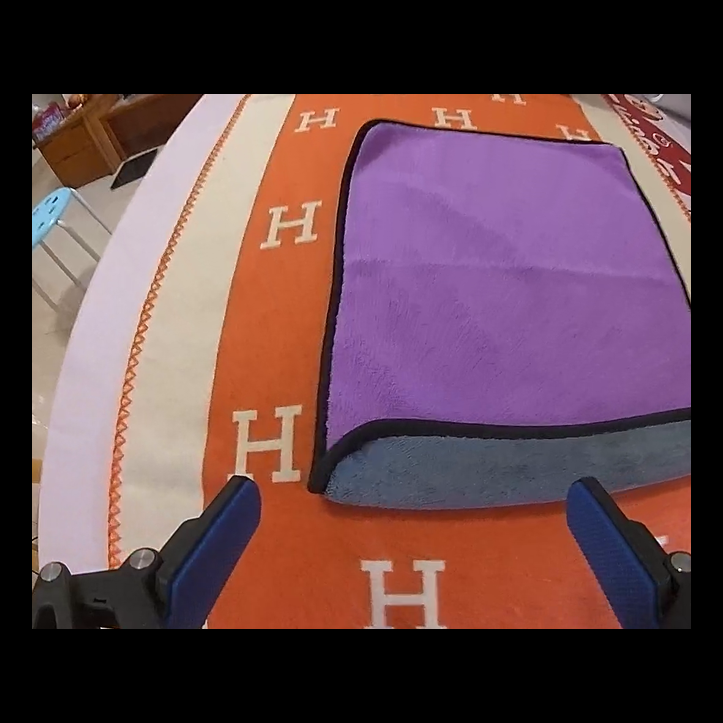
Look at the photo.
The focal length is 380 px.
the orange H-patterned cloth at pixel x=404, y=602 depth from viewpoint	17.1 centimetres
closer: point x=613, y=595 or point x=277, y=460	point x=613, y=595
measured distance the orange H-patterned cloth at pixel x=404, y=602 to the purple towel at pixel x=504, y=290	20.5 centimetres
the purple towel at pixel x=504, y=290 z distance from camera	24.0 centimetres
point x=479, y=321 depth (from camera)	23.2 centimetres
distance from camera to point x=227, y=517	9.4 centimetres
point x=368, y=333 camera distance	23.5 centimetres
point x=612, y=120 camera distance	34.9 centimetres
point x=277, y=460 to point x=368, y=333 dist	9.5 centimetres
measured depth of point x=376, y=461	18.5 centimetres
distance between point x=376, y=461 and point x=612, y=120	52.8 centimetres
